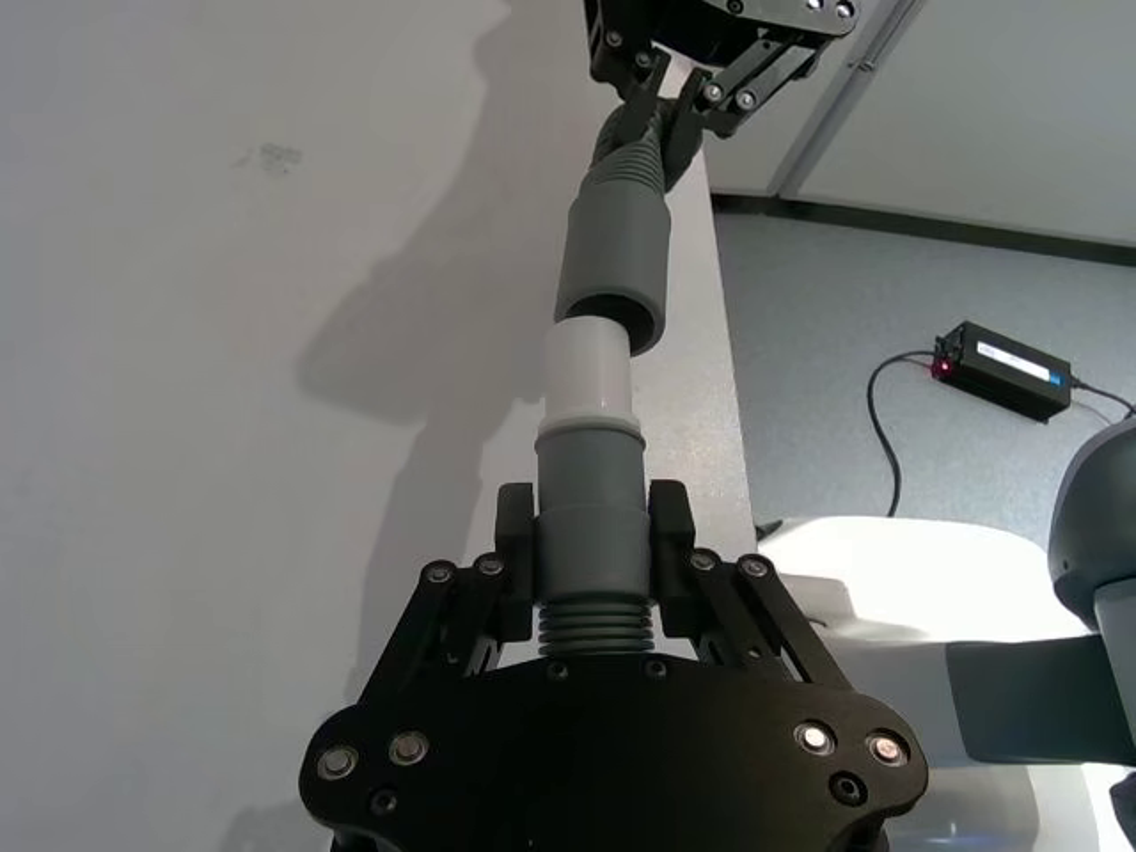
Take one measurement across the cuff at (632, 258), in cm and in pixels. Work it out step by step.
Real span: about 2.8 cm
Opposite edges: (565, 248), (669, 264)
Span in pixels = sqrt((669 - 565)^2 + (264 - 248)^2) = 105 px
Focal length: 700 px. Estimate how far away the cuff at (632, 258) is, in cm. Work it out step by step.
Depth = focal length * real span / span in pixels = 700 * 2.8 / 105 = 18.7 cm
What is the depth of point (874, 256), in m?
1.371
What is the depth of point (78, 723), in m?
0.190
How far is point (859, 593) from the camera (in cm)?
76.3
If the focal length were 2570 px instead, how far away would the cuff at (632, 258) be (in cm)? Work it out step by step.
Depth = focal length * real span / span in pixels = 2570 * 2.8 / 105 = 68.5 cm
